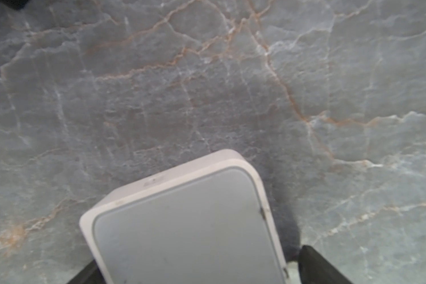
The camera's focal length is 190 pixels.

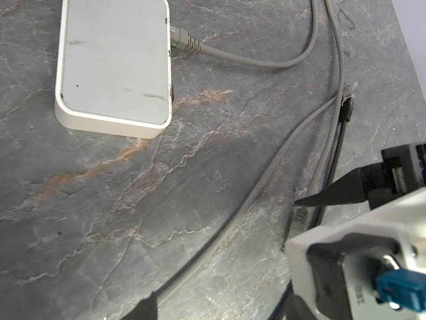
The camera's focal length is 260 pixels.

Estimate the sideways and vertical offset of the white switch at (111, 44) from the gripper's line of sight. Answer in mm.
left 65, up 76

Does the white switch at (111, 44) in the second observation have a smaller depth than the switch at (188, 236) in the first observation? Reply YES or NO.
NO

